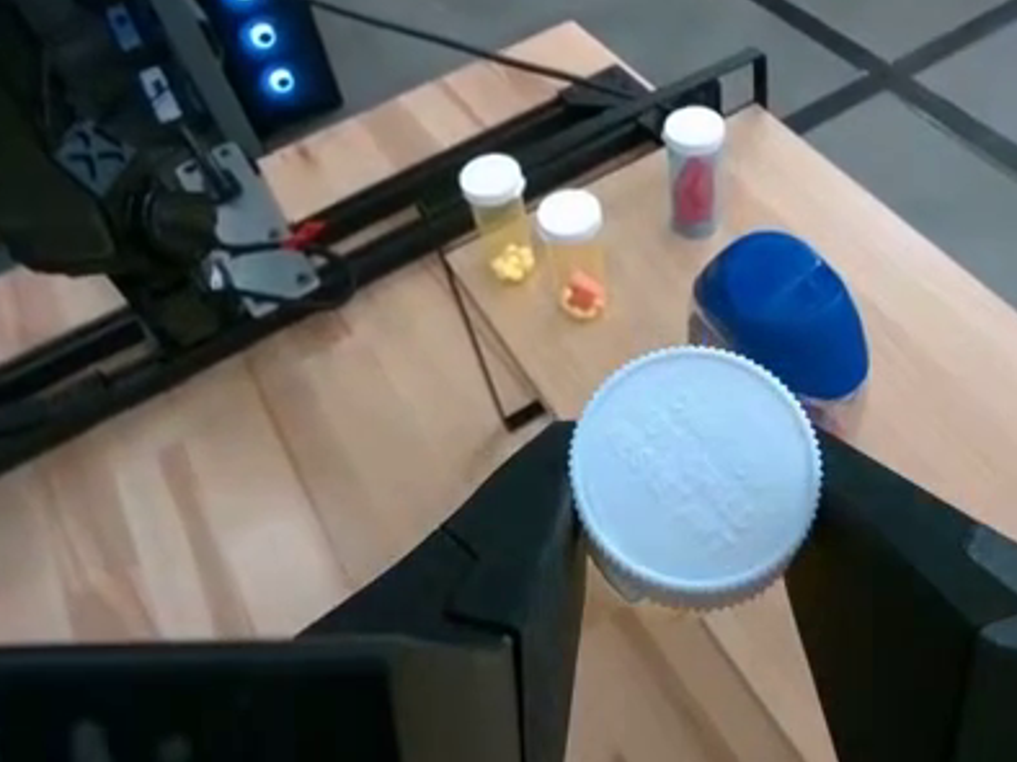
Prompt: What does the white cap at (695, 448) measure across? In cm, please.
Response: About 2.6 cm, judging by the image.

